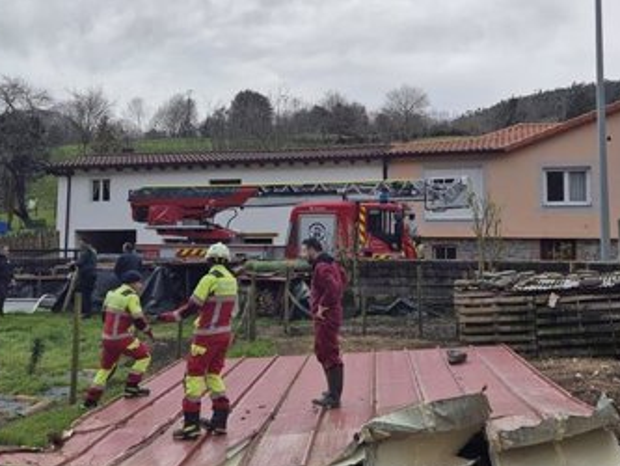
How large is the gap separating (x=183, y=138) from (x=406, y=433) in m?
58.4

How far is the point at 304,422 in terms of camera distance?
8.01 m

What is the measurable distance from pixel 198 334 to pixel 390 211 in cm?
1169

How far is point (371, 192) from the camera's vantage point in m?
19.4

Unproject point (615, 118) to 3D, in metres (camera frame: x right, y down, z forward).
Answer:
(10.48, -3.92, 28.51)

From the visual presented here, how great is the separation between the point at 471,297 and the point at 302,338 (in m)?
3.67

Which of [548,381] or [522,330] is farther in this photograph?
[522,330]

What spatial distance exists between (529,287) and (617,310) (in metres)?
1.30

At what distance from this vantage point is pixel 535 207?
96.5 ft

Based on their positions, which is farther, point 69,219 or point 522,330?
point 69,219

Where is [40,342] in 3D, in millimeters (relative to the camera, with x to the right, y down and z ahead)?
(-4002, 1606, 13001)

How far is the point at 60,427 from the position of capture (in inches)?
347

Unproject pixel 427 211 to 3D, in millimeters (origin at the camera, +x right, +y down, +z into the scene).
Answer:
(4195, -767, 30211)

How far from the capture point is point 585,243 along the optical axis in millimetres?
29004

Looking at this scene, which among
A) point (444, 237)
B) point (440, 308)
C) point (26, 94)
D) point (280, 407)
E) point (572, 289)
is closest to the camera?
point (280, 407)

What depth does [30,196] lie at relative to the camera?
2394 inches

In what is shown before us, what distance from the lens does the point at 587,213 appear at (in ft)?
94.9

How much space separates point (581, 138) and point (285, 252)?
14487 millimetres

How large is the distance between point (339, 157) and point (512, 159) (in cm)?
679

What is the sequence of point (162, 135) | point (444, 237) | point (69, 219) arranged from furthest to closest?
1. point (162, 135)
2. point (69, 219)
3. point (444, 237)

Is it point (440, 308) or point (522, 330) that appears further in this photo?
point (440, 308)

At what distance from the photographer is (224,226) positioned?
22177mm

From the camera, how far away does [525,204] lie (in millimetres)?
29549
